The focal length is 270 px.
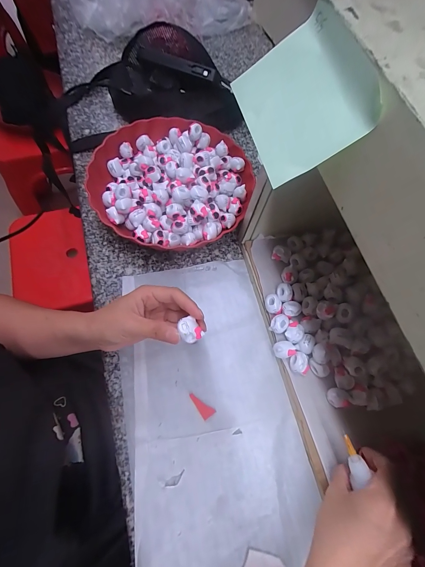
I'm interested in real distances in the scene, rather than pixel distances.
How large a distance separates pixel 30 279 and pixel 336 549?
2.487 feet

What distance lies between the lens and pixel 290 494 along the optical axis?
29.1 centimetres

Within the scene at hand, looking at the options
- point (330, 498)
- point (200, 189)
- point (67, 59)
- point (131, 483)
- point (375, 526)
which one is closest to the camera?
point (375, 526)

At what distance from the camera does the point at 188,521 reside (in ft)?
0.904

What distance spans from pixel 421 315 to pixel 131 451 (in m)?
0.309

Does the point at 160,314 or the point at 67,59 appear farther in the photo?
the point at 67,59

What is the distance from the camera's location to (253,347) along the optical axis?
0.353 m

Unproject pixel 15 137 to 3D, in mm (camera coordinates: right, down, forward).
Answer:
(-655, -484, 880)

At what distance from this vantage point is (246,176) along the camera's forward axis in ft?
1.430

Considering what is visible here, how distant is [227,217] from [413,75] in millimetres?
270

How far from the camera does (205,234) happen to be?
1.250ft

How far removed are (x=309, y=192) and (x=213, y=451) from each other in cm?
32.4

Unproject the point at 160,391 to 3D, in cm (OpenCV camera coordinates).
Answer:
(-6.3, 13.0, 32.0)

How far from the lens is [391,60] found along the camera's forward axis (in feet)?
0.467

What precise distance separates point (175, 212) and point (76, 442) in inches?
12.82

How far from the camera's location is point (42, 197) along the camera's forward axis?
139.1 centimetres

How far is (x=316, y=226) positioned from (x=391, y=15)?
244 millimetres

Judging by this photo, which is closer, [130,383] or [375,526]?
[375,526]

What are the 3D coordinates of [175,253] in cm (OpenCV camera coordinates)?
(-5.6, -4.6, 40.2)

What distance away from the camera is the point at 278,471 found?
0.298 metres

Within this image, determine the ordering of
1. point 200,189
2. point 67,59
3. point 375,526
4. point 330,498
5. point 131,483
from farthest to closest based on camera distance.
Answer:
point 67,59
point 200,189
point 131,483
point 330,498
point 375,526

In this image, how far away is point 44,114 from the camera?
798mm
